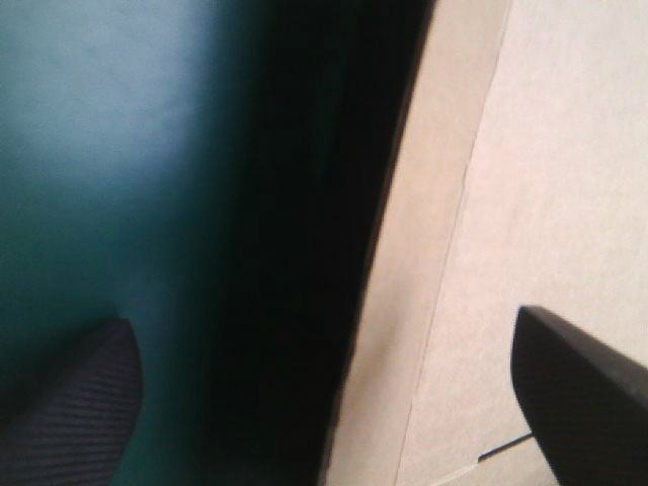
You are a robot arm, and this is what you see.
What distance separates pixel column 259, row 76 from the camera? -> 131 millimetres from the camera.
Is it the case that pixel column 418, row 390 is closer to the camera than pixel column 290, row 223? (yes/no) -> no
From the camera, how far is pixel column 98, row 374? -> Roughly 99 millimetres from the viewpoint.
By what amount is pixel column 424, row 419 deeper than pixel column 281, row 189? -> Depth difference is 80 millimetres.
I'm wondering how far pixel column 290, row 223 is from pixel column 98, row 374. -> Around 66 millimetres.
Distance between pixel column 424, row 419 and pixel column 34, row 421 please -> Looks like 179 millimetres.
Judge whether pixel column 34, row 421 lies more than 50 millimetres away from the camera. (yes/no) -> yes
